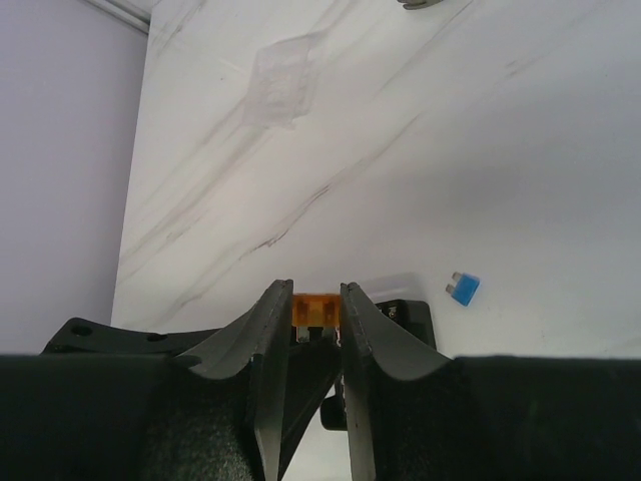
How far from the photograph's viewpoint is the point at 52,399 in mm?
31

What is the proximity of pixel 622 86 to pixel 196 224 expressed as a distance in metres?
0.447

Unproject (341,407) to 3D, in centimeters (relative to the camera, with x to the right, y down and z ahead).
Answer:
(1.3, 12.5, 29.7)

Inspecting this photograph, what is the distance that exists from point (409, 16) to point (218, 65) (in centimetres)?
29.2

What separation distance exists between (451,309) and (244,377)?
237 mm

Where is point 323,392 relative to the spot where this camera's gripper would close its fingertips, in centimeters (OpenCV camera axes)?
(0.6, 4.1, 0.5)

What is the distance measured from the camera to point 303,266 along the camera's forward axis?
0.374 m

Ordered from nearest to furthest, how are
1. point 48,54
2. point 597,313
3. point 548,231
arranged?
point 597,313 < point 548,231 < point 48,54

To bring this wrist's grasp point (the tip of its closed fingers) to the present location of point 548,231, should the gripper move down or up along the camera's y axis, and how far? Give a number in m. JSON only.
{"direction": "up", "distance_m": 0.025}

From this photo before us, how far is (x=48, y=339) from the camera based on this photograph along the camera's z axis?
62.5 cm

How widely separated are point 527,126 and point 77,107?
2.286 ft

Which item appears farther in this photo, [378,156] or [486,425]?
[378,156]

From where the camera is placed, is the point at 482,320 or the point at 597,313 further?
the point at 482,320

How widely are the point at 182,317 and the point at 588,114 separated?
0.469 meters

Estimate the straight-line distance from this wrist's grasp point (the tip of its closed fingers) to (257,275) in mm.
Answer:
276

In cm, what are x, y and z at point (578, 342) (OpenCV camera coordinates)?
(14.7, 5.7, 22.4)

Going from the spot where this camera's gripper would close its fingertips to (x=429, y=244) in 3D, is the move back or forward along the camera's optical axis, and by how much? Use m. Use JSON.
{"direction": "forward", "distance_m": 0.144}

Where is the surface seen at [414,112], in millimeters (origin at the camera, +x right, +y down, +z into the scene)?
(73, -105, 316)

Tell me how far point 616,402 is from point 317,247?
33.5cm

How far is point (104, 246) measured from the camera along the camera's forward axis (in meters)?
0.687

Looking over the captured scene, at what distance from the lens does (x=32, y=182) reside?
2.004ft

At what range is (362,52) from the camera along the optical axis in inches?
14.16

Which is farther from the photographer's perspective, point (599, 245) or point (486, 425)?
point (599, 245)

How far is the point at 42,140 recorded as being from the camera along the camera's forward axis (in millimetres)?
621

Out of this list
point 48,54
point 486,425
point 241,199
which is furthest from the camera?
point 48,54

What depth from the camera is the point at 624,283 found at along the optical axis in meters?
0.213

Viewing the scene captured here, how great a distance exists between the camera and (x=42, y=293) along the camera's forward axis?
0.621 metres
